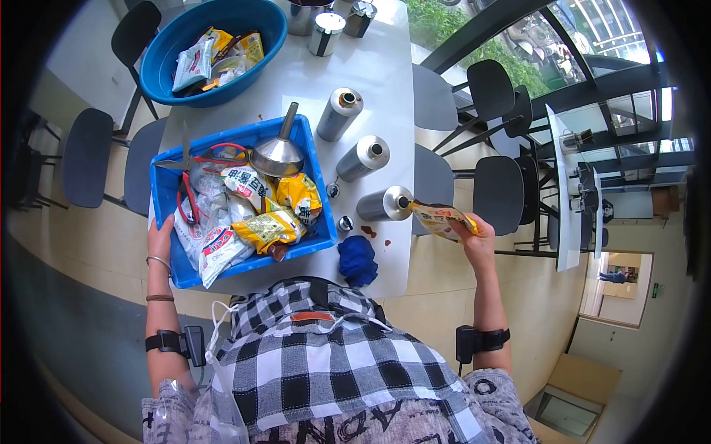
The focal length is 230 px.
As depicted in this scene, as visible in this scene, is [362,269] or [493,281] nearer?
[493,281]

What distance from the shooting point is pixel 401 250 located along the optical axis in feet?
1.97

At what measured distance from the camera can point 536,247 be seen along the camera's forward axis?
151.5 cm

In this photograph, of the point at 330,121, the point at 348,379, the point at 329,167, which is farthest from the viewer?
the point at 329,167

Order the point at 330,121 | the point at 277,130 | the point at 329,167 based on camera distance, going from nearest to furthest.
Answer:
the point at 277,130
the point at 330,121
the point at 329,167

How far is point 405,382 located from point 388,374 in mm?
17

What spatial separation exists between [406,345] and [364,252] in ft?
1.04

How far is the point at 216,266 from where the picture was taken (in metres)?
0.34

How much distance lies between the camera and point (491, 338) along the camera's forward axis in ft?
1.00

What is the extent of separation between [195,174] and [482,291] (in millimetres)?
595

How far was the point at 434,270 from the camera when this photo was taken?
4.953 feet

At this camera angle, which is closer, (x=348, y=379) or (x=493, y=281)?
(x=348, y=379)

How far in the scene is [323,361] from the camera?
0.575 ft

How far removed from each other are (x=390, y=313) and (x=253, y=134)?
67.82 inches

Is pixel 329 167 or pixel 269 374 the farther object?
pixel 329 167

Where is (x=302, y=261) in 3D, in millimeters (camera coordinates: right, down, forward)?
(-122, 87, 508)

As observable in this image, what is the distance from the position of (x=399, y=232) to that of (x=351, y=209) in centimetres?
14.5

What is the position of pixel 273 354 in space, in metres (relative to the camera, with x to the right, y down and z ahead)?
(-0.072, 0.116, 0.167)

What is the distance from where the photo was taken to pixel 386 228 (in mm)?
592

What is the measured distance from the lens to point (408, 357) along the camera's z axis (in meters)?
0.19

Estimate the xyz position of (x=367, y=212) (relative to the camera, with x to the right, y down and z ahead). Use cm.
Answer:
(3.1, -2.7, 57.1)

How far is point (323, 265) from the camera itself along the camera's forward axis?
0.53 meters

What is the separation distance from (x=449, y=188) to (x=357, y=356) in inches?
38.97
